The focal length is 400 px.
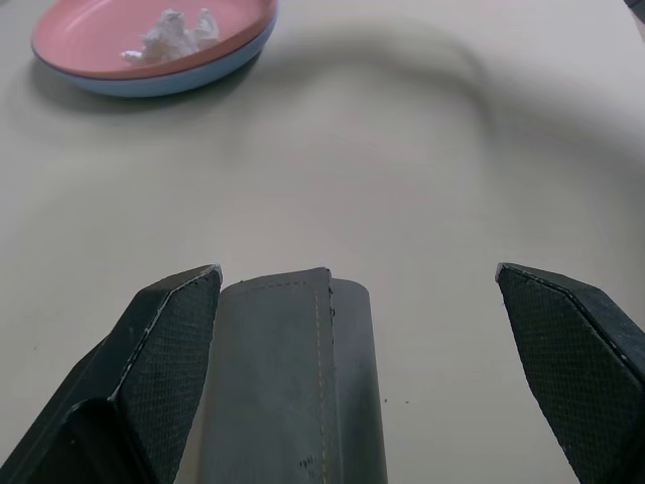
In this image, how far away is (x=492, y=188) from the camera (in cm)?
21.8

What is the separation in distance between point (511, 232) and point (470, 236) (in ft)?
0.070

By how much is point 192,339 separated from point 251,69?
27.4 centimetres

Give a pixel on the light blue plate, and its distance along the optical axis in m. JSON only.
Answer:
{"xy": [152, 83], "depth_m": 0.269}

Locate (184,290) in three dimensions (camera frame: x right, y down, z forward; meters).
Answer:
(-0.028, 0.010, 0.080)

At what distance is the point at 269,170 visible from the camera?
239 millimetres

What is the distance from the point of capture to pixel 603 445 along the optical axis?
0.208 ft

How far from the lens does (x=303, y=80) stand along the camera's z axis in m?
0.292

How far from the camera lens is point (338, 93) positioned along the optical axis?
280mm

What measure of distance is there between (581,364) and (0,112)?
387mm

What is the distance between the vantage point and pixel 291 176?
0.234 metres

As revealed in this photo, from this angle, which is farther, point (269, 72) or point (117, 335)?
point (269, 72)

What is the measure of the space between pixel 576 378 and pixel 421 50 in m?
0.296

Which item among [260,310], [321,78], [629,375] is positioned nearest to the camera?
[629,375]

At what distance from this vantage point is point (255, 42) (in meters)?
0.292

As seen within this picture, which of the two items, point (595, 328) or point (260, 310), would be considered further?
point (260, 310)

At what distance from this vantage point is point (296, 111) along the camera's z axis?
0.888 feet

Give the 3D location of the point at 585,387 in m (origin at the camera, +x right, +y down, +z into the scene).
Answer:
(0.045, 0.025, 0.068)
